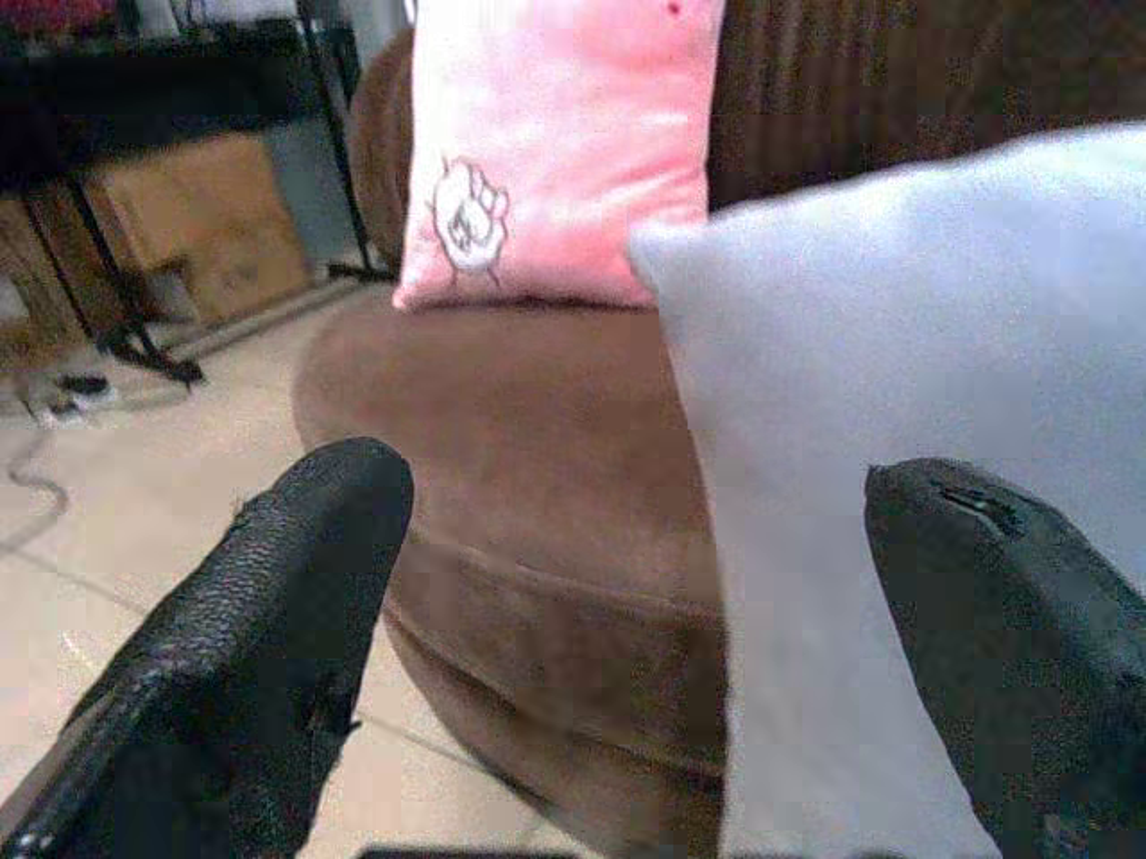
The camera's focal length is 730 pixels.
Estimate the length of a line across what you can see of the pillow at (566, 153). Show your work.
Actual size ≈ 23.9 cm
Endpoints: (414, 153), (706, 153)
Size in pixels = 706 - 414 = 292 px
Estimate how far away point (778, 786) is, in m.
0.31
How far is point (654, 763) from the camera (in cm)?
47.3
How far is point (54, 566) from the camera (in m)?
1.07
